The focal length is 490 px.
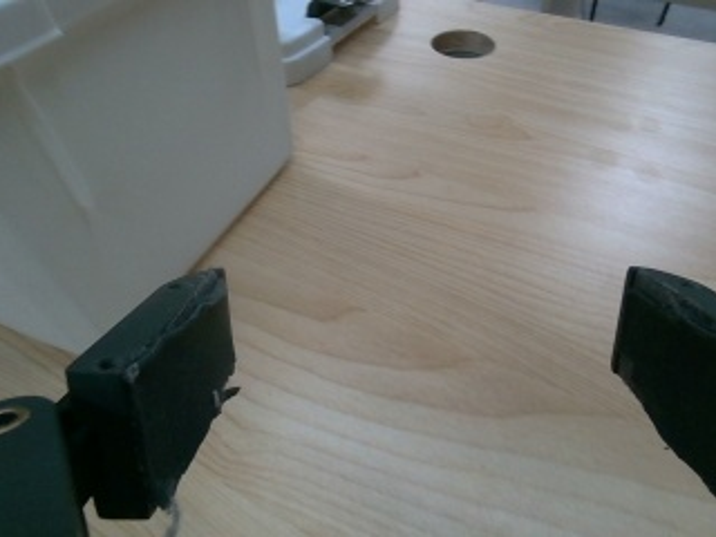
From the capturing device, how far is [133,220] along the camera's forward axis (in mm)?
183

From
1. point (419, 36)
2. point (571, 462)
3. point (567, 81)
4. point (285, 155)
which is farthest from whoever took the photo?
point (419, 36)

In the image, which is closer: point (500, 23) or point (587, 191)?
point (587, 191)

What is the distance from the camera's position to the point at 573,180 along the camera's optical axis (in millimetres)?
258

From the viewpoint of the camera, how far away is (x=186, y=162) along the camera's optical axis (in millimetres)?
198

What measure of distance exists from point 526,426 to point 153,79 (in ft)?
0.59

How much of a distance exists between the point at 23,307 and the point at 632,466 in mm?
217

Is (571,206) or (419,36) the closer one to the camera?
(571,206)

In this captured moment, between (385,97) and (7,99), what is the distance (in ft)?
0.76

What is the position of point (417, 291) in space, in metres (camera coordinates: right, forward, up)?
(0.027, 0.215, -0.010)

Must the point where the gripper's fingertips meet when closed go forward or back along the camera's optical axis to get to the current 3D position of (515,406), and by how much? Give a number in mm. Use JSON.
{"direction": "forward", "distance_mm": 66}

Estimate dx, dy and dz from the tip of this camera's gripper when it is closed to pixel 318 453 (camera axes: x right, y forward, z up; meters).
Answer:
(-0.028, 0.061, -0.059)

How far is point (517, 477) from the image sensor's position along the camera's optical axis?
0.16 metres

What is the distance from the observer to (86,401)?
0.07m

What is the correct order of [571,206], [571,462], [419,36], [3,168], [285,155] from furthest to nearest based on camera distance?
1. [419,36]
2. [285,155]
3. [571,206]
4. [571,462]
5. [3,168]

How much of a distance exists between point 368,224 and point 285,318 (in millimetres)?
66

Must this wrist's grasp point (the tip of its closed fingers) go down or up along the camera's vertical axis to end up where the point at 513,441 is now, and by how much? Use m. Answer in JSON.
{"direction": "down", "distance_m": 0.055}

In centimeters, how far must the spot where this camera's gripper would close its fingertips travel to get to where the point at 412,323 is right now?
9.5

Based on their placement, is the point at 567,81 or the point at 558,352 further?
the point at 567,81

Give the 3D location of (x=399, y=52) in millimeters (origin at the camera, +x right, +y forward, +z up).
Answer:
(31, 360, 161)

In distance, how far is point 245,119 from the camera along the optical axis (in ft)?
0.74

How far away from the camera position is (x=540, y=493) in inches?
6.22

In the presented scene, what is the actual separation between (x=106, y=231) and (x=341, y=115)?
0.18 m

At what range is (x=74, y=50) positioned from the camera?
0.14 metres

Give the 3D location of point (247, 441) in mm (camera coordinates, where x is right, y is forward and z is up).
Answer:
(-39, 177, -62)

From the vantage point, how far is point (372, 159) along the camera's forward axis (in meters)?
0.28

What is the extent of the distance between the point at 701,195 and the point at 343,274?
0.630ft
